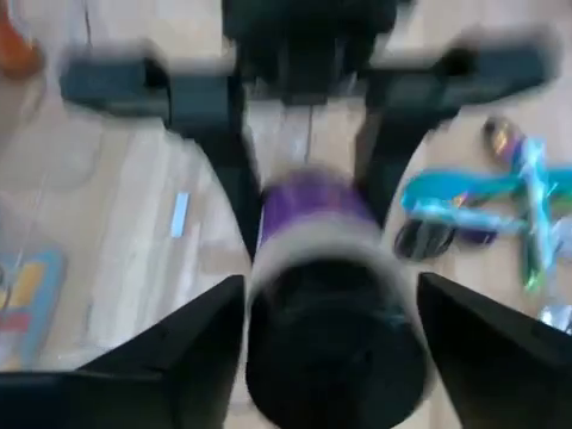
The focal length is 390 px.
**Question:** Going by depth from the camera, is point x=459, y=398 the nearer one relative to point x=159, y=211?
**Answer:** Yes.

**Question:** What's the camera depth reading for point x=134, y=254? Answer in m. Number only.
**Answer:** 0.318

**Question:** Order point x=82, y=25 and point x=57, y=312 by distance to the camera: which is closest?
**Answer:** point x=57, y=312

